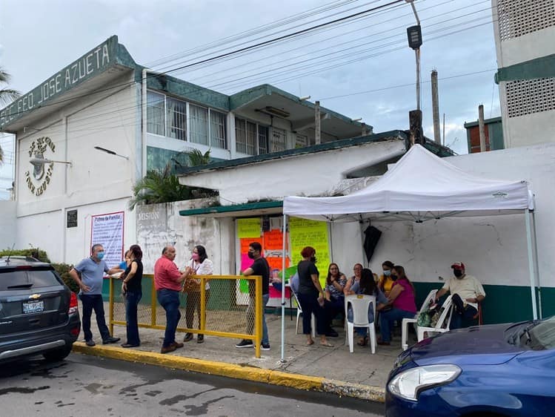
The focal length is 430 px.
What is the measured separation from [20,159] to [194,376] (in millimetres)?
17137

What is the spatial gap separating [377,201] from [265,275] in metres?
2.17

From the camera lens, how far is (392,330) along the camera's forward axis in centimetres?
790

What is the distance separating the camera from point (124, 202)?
1354cm

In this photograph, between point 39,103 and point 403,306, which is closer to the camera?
point 403,306

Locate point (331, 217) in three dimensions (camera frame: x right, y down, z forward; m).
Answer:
(1.01, 0.16, 8.01)

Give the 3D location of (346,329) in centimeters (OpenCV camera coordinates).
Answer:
(118, 208, 738)

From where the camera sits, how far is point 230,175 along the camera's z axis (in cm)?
1073

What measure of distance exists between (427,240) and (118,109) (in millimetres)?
10639

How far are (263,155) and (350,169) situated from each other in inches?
87.5

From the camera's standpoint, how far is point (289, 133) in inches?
743

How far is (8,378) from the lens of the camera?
6.01 metres

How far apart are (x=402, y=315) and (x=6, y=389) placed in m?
5.62

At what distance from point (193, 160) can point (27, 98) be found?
926cm

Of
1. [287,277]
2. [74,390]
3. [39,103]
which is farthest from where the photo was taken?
[39,103]

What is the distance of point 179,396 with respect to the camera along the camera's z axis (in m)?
5.20

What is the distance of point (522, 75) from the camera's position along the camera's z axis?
8535 mm

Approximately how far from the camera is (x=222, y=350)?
7.01m

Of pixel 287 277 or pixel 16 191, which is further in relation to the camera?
pixel 16 191

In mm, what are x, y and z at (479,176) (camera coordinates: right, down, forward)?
(3475, -556, 7413)

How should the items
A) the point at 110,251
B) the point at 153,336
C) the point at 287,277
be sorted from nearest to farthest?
the point at 153,336 < the point at 287,277 < the point at 110,251

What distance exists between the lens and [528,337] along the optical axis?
3383 mm

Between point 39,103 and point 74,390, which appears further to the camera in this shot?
point 39,103
